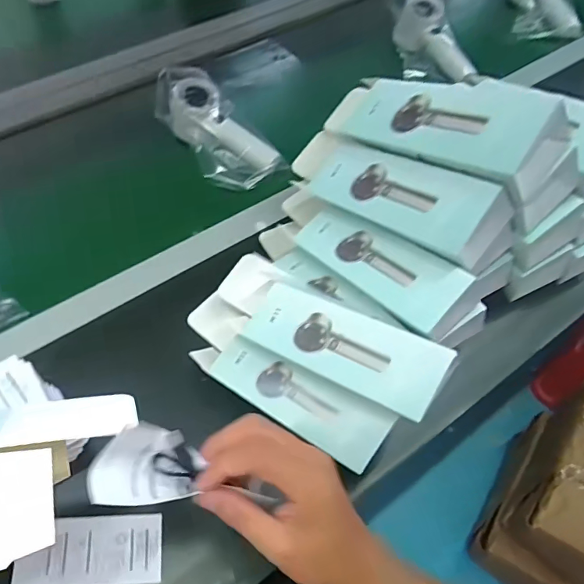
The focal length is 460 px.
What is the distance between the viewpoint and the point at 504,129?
0.38m

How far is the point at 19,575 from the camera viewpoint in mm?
315

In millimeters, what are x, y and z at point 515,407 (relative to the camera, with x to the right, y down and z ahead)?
(673, 362, 1453)

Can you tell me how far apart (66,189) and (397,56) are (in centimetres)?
59.6

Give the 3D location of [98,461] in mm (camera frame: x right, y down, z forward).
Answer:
(-101, 89, 219)

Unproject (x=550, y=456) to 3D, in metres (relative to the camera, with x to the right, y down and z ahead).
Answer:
(0.555, 0.363, 1.025)

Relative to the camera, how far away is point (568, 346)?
126.5cm

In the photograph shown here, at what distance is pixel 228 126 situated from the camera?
2.057 feet

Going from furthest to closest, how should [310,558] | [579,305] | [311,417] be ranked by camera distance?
1. [579,305]
2. [311,417]
3. [310,558]

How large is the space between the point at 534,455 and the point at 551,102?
3.208 ft

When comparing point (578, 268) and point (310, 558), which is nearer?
point (310, 558)

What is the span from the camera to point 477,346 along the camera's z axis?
50.5 centimetres

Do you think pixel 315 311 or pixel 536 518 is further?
pixel 536 518

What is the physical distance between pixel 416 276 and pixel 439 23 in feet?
1.93

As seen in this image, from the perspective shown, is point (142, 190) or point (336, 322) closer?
point (336, 322)

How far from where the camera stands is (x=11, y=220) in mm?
739

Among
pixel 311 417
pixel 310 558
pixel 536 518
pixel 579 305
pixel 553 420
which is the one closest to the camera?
pixel 310 558

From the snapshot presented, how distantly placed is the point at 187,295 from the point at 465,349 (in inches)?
12.77

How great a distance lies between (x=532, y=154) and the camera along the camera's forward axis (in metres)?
0.40

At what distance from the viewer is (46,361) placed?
515 mm

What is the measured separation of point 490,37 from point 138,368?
0.88 metres

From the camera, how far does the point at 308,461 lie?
256 mm

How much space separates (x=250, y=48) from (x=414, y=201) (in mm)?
547
